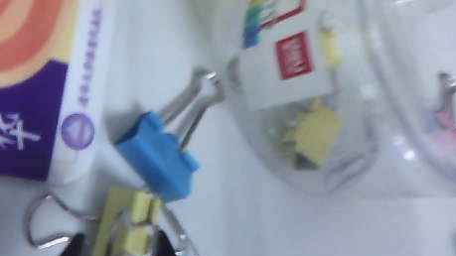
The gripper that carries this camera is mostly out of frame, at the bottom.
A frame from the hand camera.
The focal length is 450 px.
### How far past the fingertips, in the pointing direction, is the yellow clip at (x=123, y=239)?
0.7 inches

